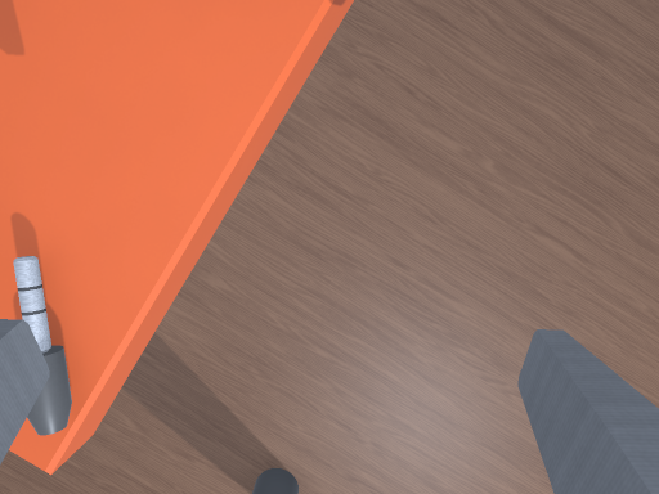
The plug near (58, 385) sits 14 cm from the camera.
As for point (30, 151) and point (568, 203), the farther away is point (568, 203).
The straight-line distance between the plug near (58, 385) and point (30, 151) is 7 cm.
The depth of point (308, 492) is 92 cm.
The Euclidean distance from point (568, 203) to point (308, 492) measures 76 cm.
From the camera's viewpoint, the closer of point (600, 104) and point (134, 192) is point (134, 192).
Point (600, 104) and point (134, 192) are 91 cm apart.
